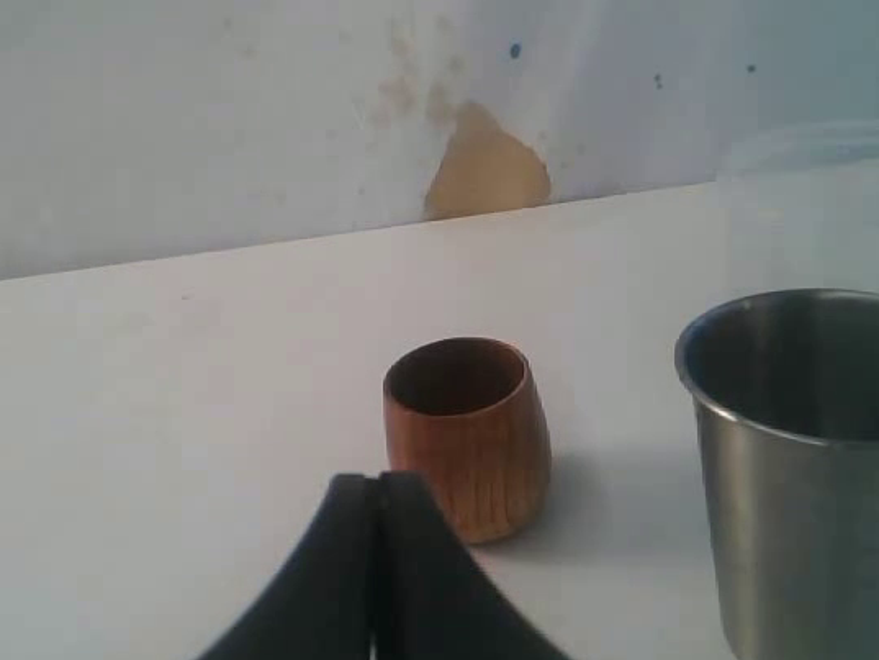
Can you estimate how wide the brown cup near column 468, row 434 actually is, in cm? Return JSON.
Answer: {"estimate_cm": 6.9}
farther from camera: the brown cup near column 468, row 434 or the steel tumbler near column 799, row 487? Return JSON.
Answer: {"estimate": "brown cup"}
